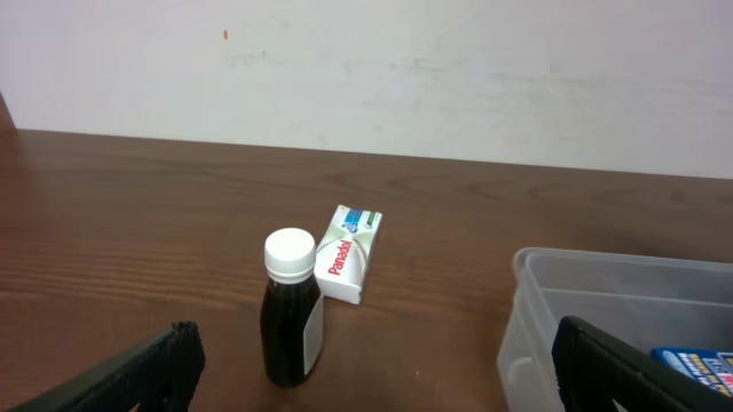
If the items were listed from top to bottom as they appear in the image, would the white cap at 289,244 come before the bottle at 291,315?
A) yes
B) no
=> A
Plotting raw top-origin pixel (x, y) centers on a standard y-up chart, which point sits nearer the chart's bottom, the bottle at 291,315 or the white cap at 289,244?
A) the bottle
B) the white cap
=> B
